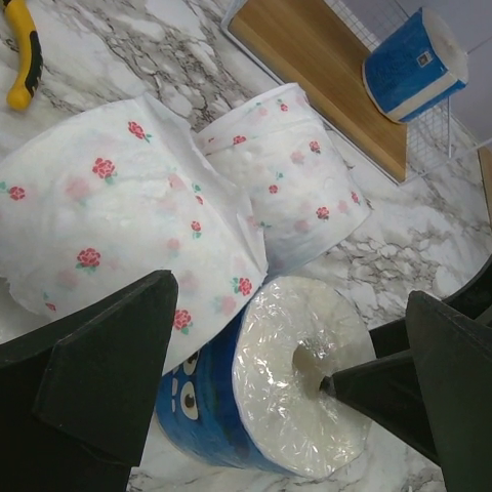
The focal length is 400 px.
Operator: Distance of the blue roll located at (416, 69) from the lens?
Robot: about 49.7 cm
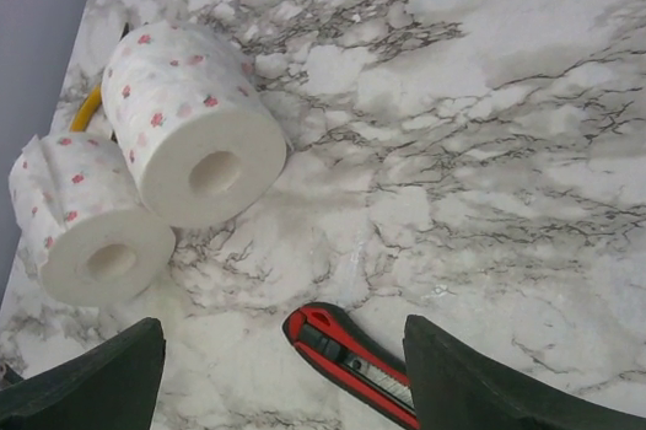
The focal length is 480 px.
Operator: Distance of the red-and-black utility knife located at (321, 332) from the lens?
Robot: about 30.7 cm
